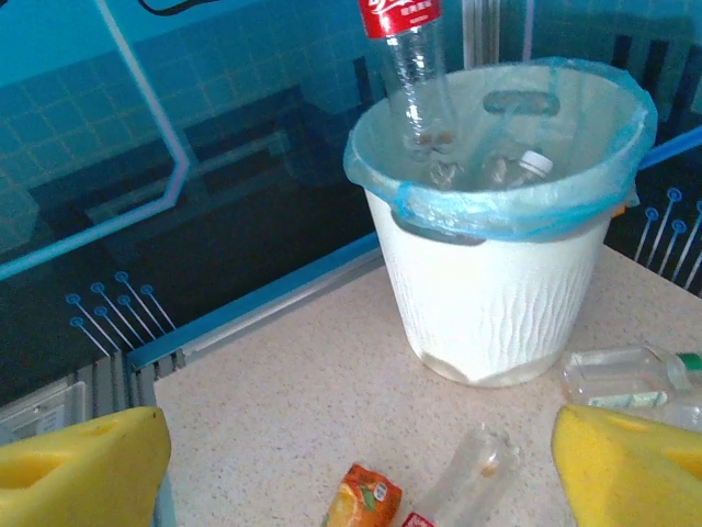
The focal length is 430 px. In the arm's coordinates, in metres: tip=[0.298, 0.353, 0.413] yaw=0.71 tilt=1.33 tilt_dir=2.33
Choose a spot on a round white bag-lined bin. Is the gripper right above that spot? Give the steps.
Round white bag-lined bin: at (494, 306)
Going straight down, the gripper lands: below the picture
Offset right in the picture ≈ 0.093 m
Offset up in the picture ≈ 0.242 m
Picture right, in the arm's axes = (cos(yaw), sin(yaw)) = (cos(0.71), sin(0.71)) = (0.758, 0.652)
Picture up, in the arm's axes = (-sin(yaw), cos(yaw)) = (-0.652, 0.758)
Move = offset right × picture right + offset up × picture up = 0.093 × (0.758, 0.652) + 0.242 × (-0.652, 0.758) = (-0.087, 0.244) m
Goal = tip + move = (0.298, 0.353) + (-0.087, 0.244) = (0.211, 0.597) m
Distance to move = √((-0.087)² + 0.244²) = 0.259 m
Lined up (within 0.02 m)? 0.259 ≥ 0.02, so no
